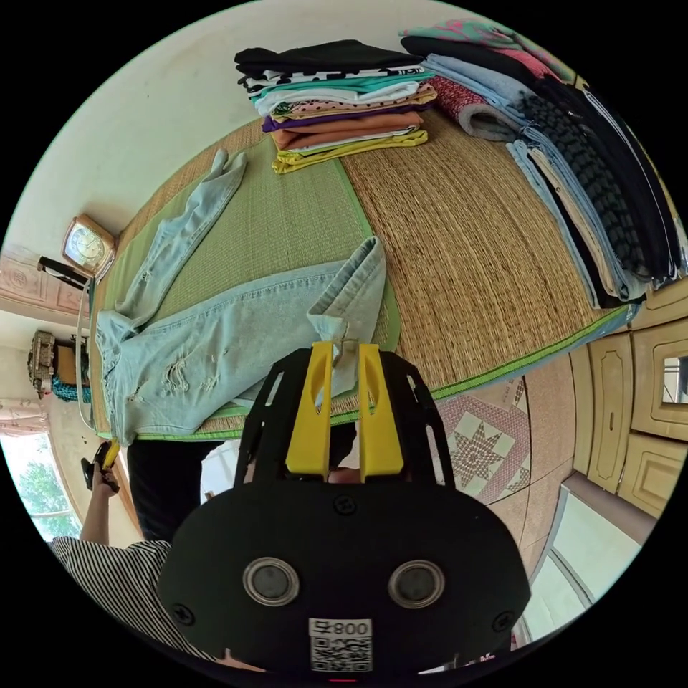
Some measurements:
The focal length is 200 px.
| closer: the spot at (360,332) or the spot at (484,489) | the spot at (360,332) |
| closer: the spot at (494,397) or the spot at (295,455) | the spot at (295,455) |
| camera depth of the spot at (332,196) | 29.6 centimeters |
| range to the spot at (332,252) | 28.2 centimeters |
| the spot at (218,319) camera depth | 30.7 centimeters |
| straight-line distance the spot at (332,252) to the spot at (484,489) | 112.0 centimeters |
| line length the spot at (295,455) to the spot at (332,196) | 38.7 centimeters |
